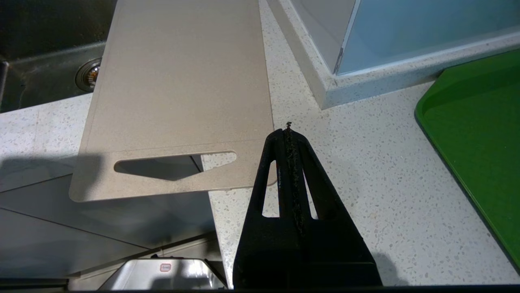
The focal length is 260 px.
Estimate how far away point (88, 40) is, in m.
0.717
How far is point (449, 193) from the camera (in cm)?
29.0
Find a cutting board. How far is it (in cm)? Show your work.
Position in the image: (181, 104)
Edge pixels: (92, 100), (269, 100)
Size in pixels = 269 − 92 = 177 px
Real size ≈ 24.9 cm
Depth = focal length × real size / size in pixels = 260 × 24.9 / 177 = 36.6 cm
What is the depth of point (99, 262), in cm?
94.8
